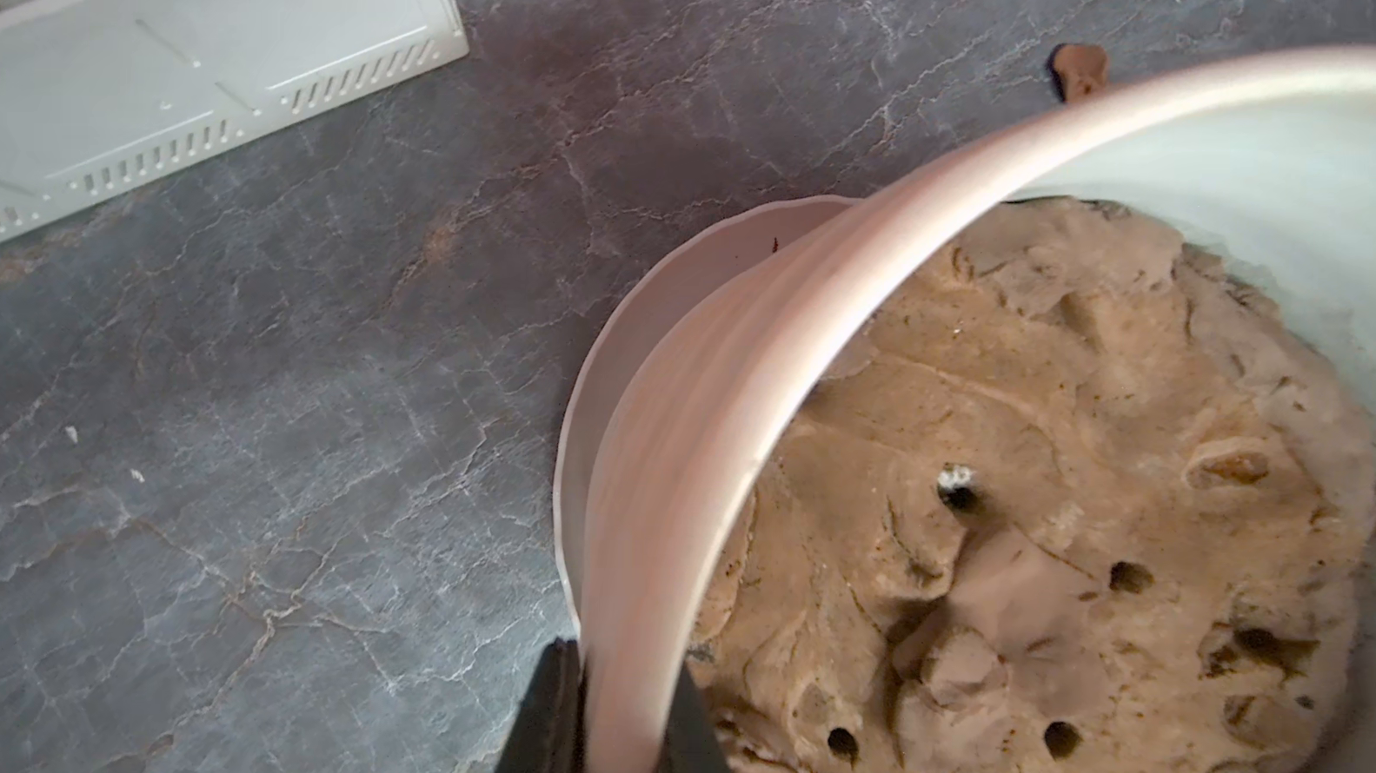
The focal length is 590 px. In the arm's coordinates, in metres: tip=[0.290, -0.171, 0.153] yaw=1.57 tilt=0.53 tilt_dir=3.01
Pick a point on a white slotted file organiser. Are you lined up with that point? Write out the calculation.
White slotted file organiser: pixel (100, 62)
Going straight down, the gripper lands at: (612, 666)
Gap right in the image ≈ -0.141 m
Gap up in the image ≈ 0.128 m
Image right, in the arm's axes = (cos(yaw), sin(yaw)) = (cos(1.57), sin(1.57)) = (0.001, 1.000)
Image up, in the arm's axes = (-sin(yaw), cos(yaw)) = (-1.000, 0.001)
Move = gap right * image right + gap up * image up = -0.141 * (0.001, 1.000) + 0.128 * (-1.000, 0.001) = (-0.128, -0.141) m
New position = tip + move = (0.290, -0.171) + (-0.128, -0.141) = (0.162, -0.312) m
Length of the move = sqrt((-0.128)^2 + (-0.141)^2) = 0.190 m
Lined up (within 0.02 m)? 0.190 >= 0.02, so no
